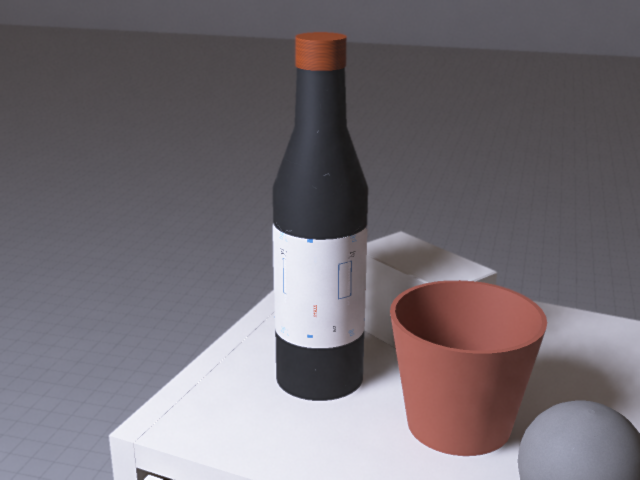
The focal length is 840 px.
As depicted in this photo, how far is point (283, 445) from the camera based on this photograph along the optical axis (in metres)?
0.509

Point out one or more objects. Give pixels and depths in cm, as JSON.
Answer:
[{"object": "bottle", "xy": [320, 233], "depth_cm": 50.6}]

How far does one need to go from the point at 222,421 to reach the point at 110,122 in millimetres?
1914

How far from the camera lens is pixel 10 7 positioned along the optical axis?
3.872m

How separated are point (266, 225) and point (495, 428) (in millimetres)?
1162

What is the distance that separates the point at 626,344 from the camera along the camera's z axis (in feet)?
2.042

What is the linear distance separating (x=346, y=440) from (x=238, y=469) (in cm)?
6.9

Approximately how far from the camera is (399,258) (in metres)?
0.607

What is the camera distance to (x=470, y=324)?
54.3 centimetres

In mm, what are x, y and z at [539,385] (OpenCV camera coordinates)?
(149, 99, 571)

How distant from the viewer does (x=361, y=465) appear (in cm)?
49.2

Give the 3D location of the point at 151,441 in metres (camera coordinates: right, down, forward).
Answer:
(-0.102, 0.123, 0.512)

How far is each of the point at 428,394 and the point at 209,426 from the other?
141mm

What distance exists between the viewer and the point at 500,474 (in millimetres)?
485

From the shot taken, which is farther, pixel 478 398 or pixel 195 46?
pixel 195 46

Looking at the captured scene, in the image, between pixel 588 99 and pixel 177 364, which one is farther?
pixel 588 99

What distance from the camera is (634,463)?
412mm

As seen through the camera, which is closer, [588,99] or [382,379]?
[382,379]
